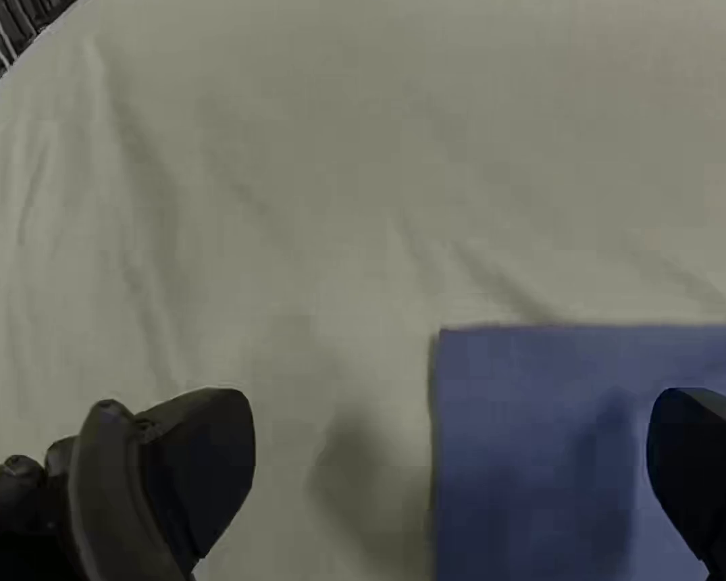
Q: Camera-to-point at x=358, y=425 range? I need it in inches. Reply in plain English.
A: The point at x=358, y=425 sits 4.9 inches from the camera.
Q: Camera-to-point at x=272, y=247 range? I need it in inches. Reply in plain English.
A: The point at x=272, y=247 sits 6.2 inches from the camera.
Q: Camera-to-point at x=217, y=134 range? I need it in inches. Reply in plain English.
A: The point at x=217, y=134 sits 7.7 inches from the camera.
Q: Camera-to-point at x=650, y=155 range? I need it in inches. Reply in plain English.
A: The point at x=650, y=155 sits 5.4 inches from the camera.
